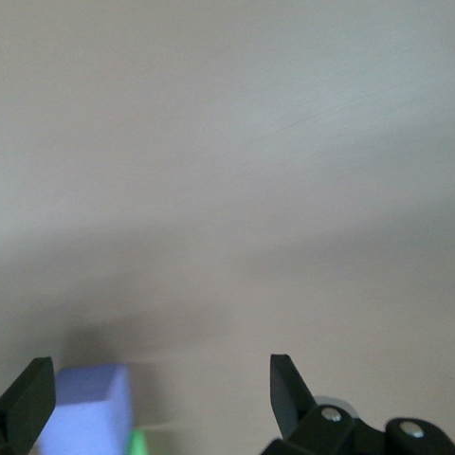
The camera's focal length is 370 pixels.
<question>How should I move — left/right, up/down — so the gripper aims at the green block at pixel (x=139, y=441)?</question>
<answer>left: 31 mm, then down: 153 mm</answer>
<question>The green block at pixel (x=139, y=441) — how far ahead of the fingertips along the approach axis?</question>
<answer>153 mm</answer>
